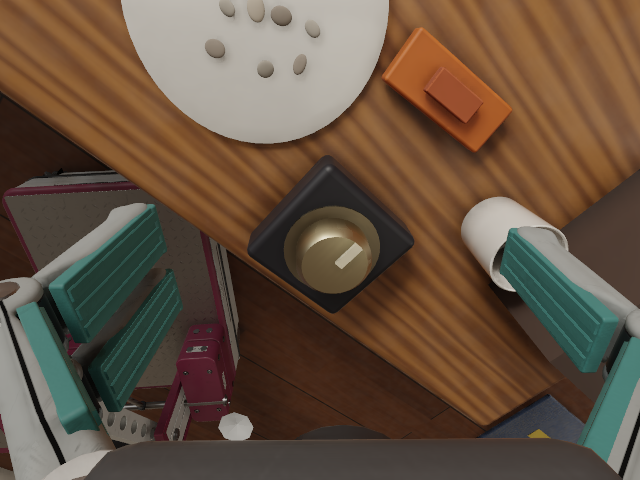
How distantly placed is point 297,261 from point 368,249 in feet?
0.260

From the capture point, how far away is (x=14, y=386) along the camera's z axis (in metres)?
0.061

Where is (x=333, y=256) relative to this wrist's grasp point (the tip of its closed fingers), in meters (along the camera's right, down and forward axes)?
(0.009, 0.013, 0.261)

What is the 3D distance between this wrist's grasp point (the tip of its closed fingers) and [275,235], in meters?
0.295

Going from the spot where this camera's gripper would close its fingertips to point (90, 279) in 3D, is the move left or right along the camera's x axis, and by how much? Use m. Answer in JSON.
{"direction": "left", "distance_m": 0.062}

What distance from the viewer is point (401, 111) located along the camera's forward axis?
418 mm

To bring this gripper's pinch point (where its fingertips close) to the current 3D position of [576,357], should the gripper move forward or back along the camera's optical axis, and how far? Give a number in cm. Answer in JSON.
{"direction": "back", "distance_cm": 3.9}

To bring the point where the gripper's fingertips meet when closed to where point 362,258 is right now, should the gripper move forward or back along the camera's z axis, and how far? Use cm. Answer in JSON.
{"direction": "forward", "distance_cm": 26.6}

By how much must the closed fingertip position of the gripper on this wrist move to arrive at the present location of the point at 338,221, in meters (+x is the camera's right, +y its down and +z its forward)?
(0.015, -0.026, 0.272)

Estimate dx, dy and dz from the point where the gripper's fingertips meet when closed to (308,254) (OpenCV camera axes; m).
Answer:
(-0.018, 0.010, 0.260)

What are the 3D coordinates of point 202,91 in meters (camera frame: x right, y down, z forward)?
(-0.124, -0.157, 0.388)

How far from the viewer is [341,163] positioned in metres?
0.443

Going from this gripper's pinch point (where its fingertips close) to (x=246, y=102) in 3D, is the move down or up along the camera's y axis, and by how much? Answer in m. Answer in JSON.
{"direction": "up", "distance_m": 0.154}

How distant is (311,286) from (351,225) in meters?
0.082

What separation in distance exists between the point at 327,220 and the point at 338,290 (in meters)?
0.081

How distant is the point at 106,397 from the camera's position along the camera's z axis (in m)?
0.100

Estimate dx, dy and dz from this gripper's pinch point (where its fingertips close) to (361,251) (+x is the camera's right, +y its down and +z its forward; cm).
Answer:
(4.0, 0.7, 26.2)

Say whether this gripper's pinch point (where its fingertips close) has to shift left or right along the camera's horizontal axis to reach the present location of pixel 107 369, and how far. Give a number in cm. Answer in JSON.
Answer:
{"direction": "left", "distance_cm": 6.1}

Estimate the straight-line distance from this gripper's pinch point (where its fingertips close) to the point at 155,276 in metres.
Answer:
0.064

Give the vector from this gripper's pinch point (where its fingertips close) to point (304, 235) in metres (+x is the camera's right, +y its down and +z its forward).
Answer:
(-0.022, -0.010, 0.274)
